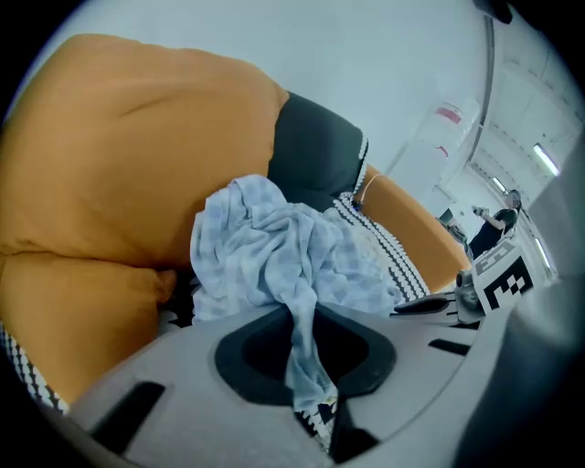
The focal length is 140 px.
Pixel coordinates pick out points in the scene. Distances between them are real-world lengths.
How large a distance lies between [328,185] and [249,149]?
0.403 m

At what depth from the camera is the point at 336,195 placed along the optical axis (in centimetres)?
55.9

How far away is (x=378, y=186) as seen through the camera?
0.495 meters

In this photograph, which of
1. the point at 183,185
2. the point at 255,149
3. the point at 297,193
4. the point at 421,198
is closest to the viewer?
the point at 183,185

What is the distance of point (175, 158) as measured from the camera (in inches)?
3.75

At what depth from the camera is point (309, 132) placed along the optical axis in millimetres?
346

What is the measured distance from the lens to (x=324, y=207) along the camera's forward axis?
43.9 centimetres

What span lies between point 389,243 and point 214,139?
0.557m

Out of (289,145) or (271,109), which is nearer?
(271,109)

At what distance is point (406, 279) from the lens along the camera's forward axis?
343mm

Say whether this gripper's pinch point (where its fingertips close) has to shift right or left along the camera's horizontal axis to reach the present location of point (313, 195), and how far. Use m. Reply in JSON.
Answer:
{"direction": "right", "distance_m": 0.049}

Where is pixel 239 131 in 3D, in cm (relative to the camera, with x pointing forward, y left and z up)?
(13.0, 6.5, 11.5)

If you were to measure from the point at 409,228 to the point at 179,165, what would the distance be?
0.615 m

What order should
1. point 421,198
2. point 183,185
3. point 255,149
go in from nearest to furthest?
point 183,185, point 255,149, point 421,198

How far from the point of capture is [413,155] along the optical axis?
2.112 ft

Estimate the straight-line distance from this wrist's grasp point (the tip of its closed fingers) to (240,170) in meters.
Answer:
0.152

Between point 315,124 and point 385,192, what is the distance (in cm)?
35.8

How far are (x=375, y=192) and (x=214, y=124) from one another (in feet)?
1.873

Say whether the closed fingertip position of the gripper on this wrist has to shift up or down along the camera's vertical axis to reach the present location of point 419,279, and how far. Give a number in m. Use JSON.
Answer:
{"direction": "down", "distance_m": 0.107}

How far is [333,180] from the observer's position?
497 mm

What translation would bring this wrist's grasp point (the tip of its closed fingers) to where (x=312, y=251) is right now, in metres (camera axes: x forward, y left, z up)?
(0.002, -0.005, 0.038)

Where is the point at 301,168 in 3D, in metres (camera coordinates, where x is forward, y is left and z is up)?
(0.403, -0.015, 0.198)

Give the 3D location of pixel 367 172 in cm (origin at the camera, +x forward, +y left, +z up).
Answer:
(52.3, -30.4, 25.8)

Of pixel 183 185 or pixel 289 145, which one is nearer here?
pixel 183 185

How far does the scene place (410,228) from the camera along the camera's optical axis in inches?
16.48

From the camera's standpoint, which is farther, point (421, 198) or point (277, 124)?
point (421, 198)

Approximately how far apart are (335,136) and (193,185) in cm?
45.9
